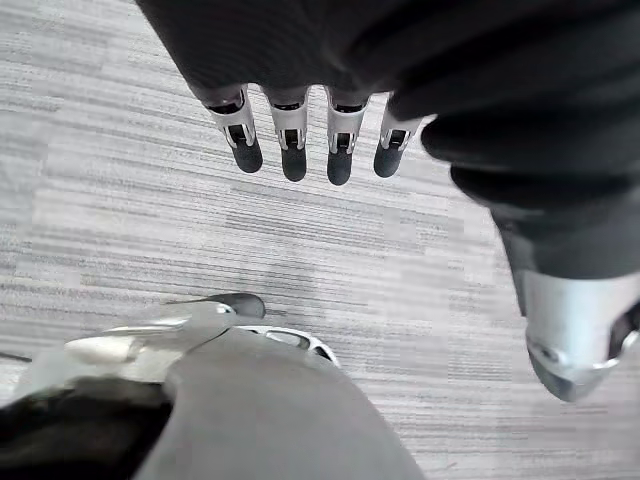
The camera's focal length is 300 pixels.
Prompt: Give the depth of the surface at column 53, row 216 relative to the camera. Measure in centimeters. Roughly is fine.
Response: 51 centimeters

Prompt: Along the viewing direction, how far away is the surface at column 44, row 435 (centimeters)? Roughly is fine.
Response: 9 centimeters

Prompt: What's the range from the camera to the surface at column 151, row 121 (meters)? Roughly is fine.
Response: 0.55 meters

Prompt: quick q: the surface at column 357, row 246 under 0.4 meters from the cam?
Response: no

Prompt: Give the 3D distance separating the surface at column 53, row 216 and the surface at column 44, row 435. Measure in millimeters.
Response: 572 millimeters

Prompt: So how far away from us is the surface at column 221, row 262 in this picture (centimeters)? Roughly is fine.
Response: 56 centimeters

